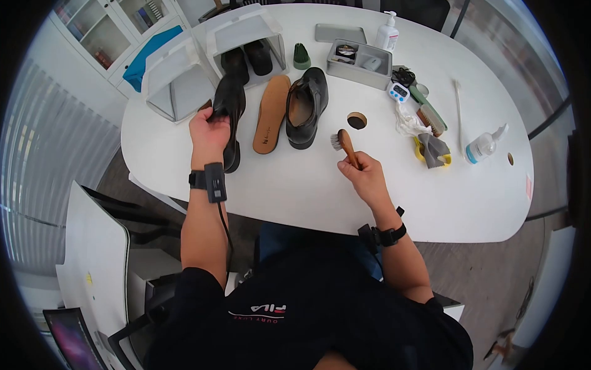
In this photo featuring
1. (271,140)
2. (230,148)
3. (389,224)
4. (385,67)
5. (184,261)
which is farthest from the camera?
(385,67)

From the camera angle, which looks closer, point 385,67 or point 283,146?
point 283,146

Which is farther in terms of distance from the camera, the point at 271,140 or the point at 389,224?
the point at 271,140

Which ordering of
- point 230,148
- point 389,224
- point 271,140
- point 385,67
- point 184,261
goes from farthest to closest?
point 385,67, point 271,140, point 230,148, point 389,224, point 184,261

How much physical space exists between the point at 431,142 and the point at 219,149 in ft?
1.874

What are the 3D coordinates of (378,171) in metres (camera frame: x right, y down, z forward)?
(0.168, -0.027, 0.363)

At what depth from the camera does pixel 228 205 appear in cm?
44.8

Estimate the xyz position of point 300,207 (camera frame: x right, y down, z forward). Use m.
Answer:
(0.012, 0.053, 0.456)

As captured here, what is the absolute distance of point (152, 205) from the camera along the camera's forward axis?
4.126 ft

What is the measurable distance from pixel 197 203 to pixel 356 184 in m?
0.309

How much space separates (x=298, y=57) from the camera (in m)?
0.549

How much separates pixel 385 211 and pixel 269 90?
19.23 inches

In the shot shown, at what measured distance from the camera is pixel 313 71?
1.769 ft

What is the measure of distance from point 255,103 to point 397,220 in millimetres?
510

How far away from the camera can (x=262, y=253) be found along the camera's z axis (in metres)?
0.634

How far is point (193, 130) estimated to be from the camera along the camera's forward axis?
0.347 metres

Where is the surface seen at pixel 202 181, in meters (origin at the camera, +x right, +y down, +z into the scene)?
(-0.172, -0.005, 0.324)

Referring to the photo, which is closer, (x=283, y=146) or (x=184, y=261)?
(x=184, y=261)

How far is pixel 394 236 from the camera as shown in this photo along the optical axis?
13.73 inches

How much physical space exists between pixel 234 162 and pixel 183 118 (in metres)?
0.326

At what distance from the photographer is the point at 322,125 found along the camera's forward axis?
0.523m

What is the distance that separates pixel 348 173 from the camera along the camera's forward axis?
14.89 inches

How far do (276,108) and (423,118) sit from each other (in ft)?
1.569
